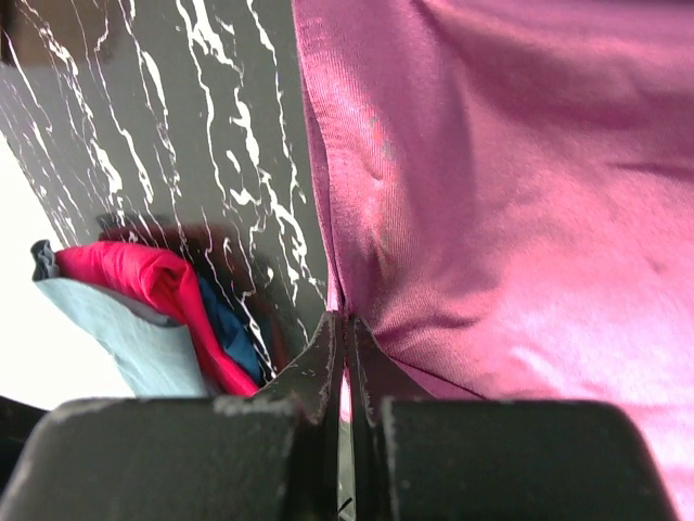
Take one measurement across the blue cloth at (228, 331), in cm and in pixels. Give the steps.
Physical span ≈ 2.0 cm
Endpoints: (217, 338), (241, 324)
Apparent span = √((241 − 217)² + (338 − 324)²) = 28 px
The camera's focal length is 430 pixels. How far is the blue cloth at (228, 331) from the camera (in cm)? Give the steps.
Depth = focal length × physical span / apparent span = 430 × 2.0 / 28 = 30.7 cm
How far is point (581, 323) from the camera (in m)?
0.14
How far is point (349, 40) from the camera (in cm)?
13.4
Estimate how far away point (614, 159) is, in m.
0.11
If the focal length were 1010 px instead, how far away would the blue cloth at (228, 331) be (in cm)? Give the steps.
Depth = focal length × physical span / apparent span = 1010 × 2.0 / 28 = 72.1 cm
